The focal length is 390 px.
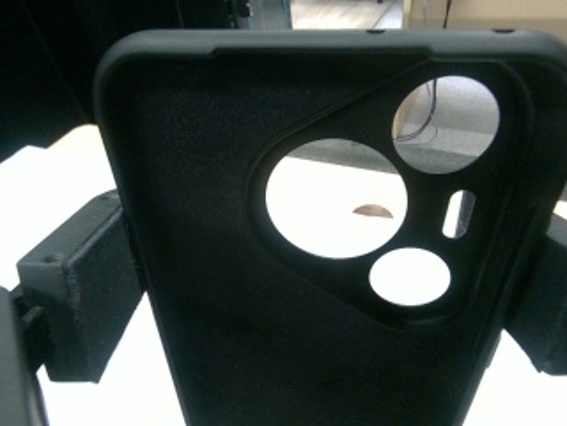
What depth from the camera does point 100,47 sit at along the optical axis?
1375 mm

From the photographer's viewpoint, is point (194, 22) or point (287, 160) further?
point (194, 22)

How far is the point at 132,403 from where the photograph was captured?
301 mm

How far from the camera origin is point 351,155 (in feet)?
5.217

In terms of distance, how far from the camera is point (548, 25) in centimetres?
118.7

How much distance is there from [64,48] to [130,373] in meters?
1.402

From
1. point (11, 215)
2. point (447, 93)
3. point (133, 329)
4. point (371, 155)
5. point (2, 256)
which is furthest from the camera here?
point (447, 93)

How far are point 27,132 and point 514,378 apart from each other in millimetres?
1499

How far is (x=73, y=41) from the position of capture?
134.9 centimetres

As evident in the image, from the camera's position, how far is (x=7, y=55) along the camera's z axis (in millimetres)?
1170

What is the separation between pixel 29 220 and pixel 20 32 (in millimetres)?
1053

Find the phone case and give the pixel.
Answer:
(256, 293)

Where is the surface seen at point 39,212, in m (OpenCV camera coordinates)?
(-0.319, -0.001, 0.495)

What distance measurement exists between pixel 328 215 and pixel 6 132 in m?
1.256

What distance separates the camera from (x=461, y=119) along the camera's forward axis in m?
1.689

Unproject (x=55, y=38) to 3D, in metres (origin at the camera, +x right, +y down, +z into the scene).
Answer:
(-0.786, -0.603, 1.302)

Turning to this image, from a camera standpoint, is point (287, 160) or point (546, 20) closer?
point (287, 160)

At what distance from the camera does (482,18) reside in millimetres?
1260
